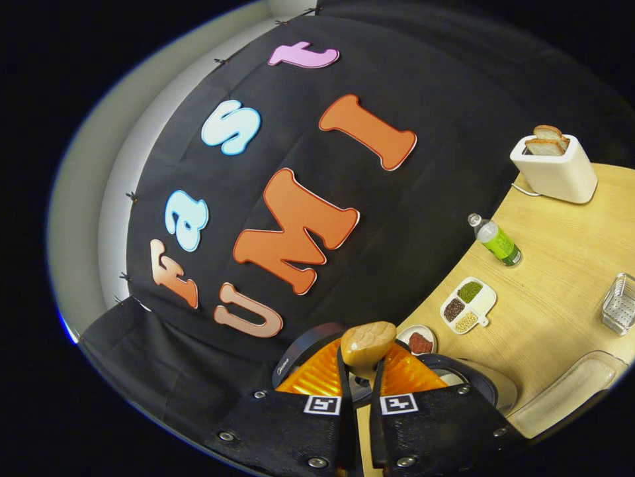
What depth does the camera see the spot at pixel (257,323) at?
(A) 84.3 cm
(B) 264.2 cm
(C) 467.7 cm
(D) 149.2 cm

(A)

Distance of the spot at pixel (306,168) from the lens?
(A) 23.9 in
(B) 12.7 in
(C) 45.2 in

(A)

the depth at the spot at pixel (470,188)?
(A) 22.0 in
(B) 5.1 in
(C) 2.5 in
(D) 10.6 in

(A)

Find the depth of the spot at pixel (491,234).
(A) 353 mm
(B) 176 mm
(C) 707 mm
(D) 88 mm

(A)

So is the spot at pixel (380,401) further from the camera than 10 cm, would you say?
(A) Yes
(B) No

(B)

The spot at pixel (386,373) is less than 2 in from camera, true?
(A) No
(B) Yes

(A)

